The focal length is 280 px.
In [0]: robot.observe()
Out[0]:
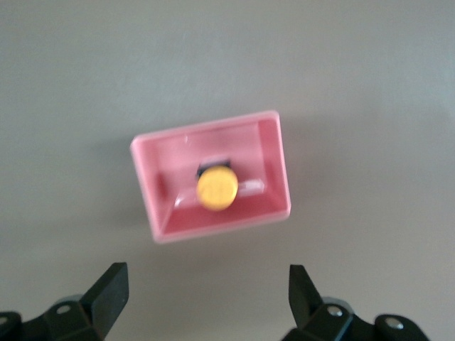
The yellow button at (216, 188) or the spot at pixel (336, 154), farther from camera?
The spot at pixel (336, 154)
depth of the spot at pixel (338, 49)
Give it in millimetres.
Roughly 326 mm
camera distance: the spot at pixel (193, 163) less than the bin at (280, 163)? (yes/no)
No
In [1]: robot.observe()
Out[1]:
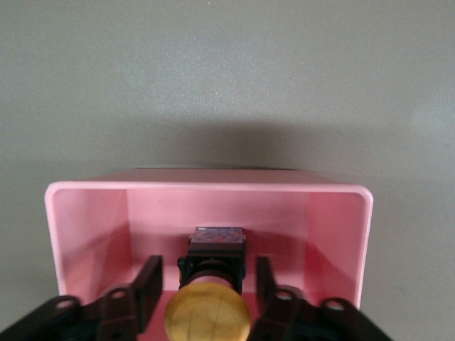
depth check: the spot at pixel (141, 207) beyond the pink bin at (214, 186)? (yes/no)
Yes
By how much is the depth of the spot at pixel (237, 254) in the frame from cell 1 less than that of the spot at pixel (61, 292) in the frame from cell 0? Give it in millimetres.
201 mm
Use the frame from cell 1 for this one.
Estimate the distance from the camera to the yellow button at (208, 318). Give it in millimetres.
Roughly 114 mm
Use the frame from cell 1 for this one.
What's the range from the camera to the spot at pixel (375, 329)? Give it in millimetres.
Roughly 94 mm
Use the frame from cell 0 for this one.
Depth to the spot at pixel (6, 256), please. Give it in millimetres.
Roughly 338 mm
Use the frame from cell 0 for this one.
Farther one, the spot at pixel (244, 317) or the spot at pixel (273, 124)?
The spot at pixel (244, 317)
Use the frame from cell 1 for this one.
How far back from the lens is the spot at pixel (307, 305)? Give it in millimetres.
Roughly 114 mm
